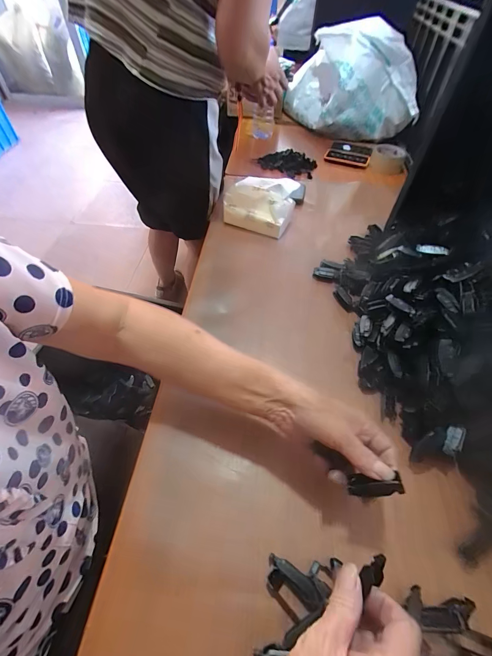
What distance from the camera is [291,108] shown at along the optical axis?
1115 millimetres

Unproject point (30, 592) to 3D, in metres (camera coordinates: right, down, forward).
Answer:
(-0.211, 0.260, 0.289)

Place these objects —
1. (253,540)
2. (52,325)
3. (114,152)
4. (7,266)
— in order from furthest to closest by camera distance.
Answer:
(114,152) > (253,540) > (52,325) > (7,266)

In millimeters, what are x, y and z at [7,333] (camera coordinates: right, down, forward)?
(-198, 4, 243)

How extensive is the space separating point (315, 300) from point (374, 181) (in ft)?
1.794

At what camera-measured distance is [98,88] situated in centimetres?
56.7

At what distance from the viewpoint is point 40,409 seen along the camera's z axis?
29.0 centimetres

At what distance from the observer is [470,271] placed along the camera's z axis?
453 millimetres

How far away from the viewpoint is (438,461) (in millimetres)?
364

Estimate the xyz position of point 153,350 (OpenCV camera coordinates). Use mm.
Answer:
(-104, 26, 333)

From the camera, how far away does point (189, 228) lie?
0.780m

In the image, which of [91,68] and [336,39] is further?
[336,39]

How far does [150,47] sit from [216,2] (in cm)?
12.7

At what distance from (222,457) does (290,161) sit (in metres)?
0.811

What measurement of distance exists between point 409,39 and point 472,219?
3.501 feet

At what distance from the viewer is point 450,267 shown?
480 mm

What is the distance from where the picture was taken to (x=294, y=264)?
1.961 ft

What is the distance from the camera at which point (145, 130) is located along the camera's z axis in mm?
591

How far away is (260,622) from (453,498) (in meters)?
0.251

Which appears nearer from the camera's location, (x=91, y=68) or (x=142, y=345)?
(x=142, y=345)

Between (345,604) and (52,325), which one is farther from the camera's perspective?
(52,325)

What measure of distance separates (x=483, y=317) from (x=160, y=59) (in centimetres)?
64.6

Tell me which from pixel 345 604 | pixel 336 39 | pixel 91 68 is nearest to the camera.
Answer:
pixel 345 604
